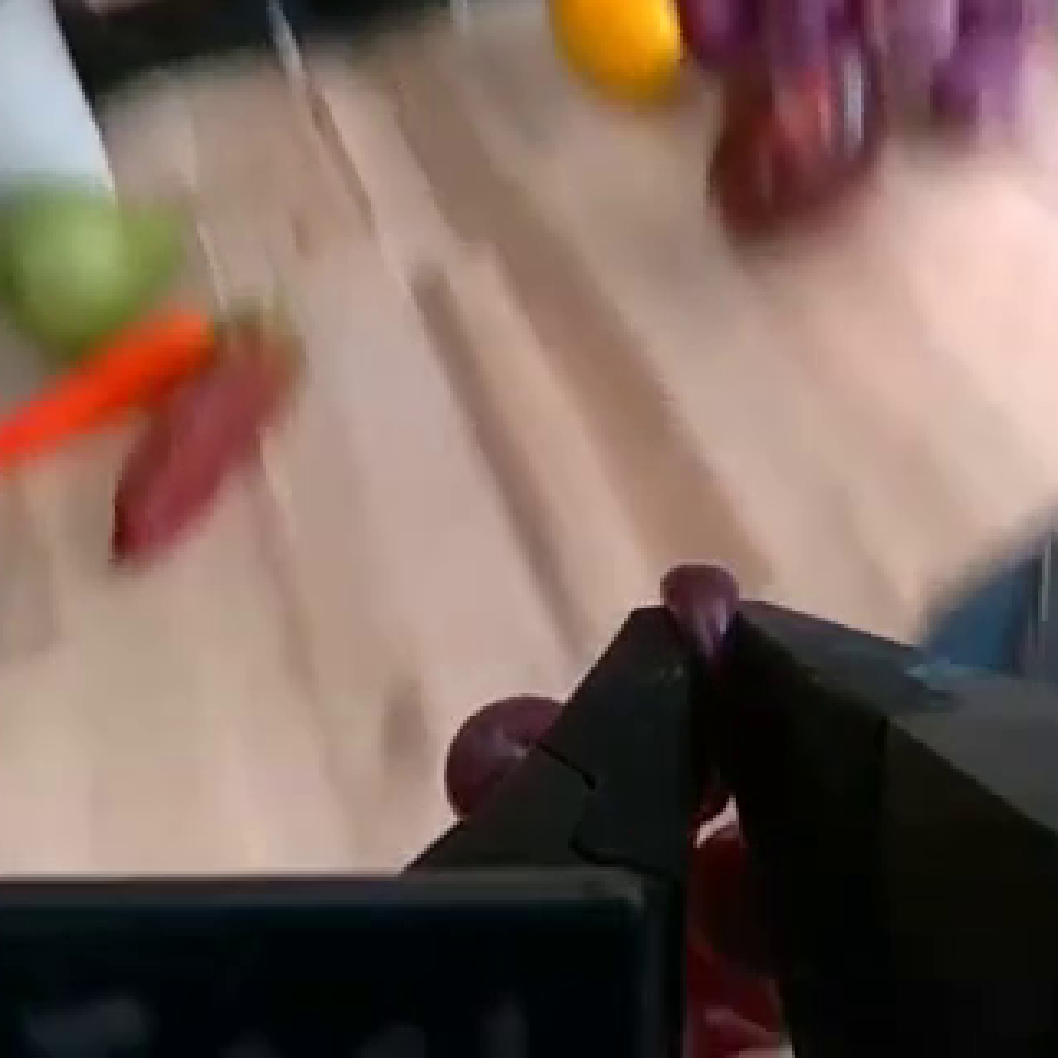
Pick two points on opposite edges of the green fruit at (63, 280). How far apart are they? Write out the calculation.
Real size ≈ 7.4 cm
Endpoints: (40, 342), (98, 188)
Size in pixels = √((98 - 40)² + (342 - 188)²) = 165 px
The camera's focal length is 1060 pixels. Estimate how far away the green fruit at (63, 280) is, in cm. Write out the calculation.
Depth = focal length × real size / size in pixels = 1060 × 7.4 / 165 = 47.5 cm
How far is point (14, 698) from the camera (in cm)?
40.8
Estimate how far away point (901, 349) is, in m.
0.477
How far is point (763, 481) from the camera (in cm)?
44.3
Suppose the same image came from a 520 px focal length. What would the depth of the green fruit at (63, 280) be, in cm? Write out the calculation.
Depth = focal length × real size / size in pixels = 520 × 7.4 / 165 = 23.3 cm
